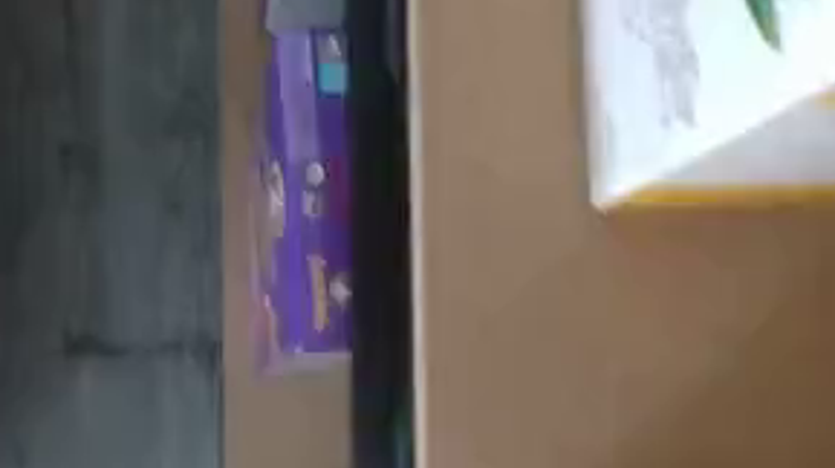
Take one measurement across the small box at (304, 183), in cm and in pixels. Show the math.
True size ≈ 14.1 cm
Edges: (304, 33), (304, 365)
Apparent size = 365 - 33 = 332 px
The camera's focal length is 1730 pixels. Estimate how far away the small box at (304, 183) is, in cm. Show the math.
Depth = focal length · true size / apparent size = 1730 · 14.1 / 332 = 73.5 cm
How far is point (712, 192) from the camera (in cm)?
27.3
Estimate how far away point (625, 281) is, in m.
0.287
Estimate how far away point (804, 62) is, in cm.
19.3
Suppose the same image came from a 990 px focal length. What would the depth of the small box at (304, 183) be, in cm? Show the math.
Depth = focal length · true size / apparent size = 990 · 14.1 / 332 = 42.0 cm
